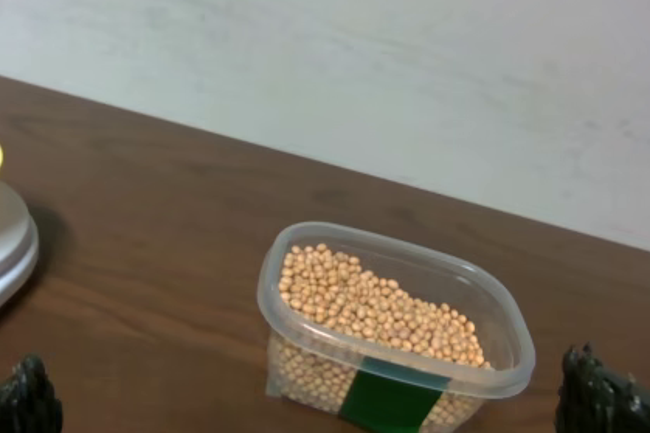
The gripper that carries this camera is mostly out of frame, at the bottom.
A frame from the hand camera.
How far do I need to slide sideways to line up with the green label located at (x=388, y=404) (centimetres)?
Right by 4.8 centimetres.
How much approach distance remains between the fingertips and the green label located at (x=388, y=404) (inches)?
Approx. 5.6 inches.
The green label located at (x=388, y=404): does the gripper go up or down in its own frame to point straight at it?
Down.
